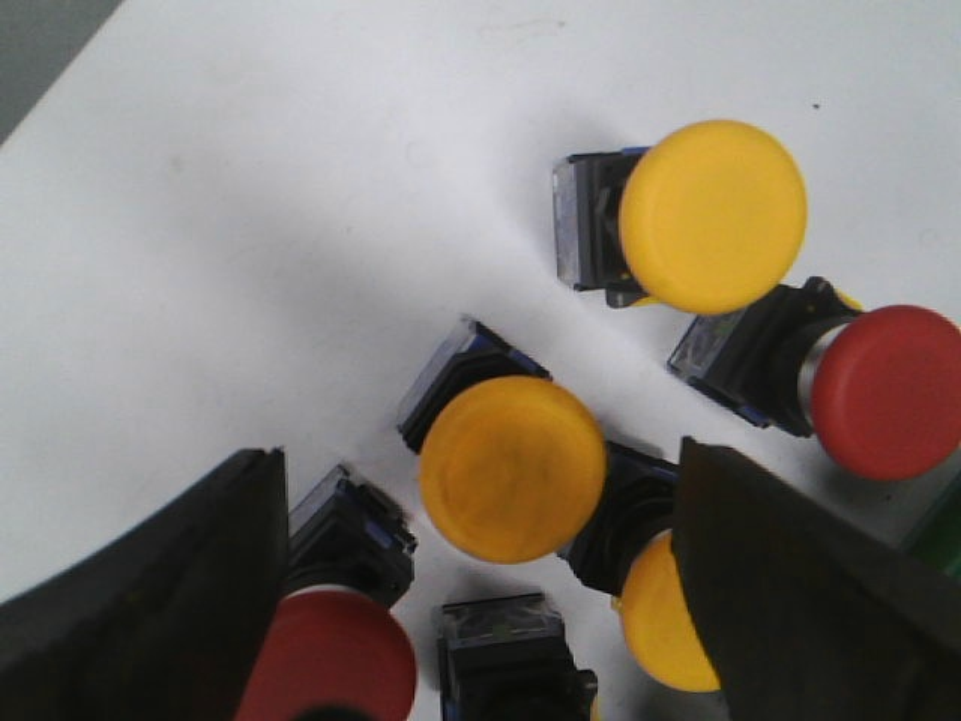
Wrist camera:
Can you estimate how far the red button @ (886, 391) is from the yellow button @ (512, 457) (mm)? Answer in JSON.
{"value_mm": 81}
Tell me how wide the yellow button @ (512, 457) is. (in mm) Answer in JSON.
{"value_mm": 38}
